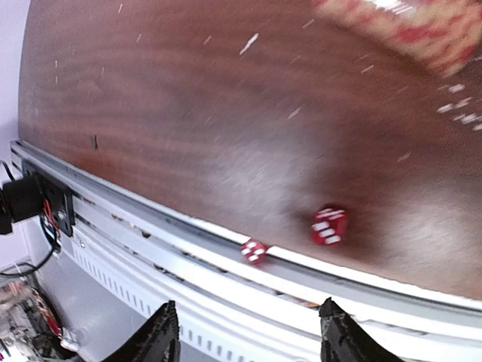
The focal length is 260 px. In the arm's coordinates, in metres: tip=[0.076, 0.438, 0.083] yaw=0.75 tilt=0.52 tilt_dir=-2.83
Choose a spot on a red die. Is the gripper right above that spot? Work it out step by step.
Red die: pixel (328, 226)
Where the gripper would land: (299, 247)
Error right in the picture ≈ 0.019 m
Error up in the picture ≈ 0.022 m
Picture right, in the arm's axes = (cos(yaw), sin(yaw)) = (cos(0.75), sin(0.75)) = (0.732, 0.682)
Picture up, in the arm's axes = (-sin(yaw), cos(yaw)) = (-0.682, 0.732)
Move = error right × picture right + error up × picture up = 0.019 × (0.732, 0.682) + 0.022 × (-0.682, 0.732) = (-0.001, 0.029) m
Goal = tip + move = (0.076, 0.438) + (-0.001, 0.029) = (0.075, 0.467) m
Distance to move = √((-0.001)² + 0.029²) = 0.029 m
Lined up (within 0.02 m)? 0.029 ≥ 0.02, so no
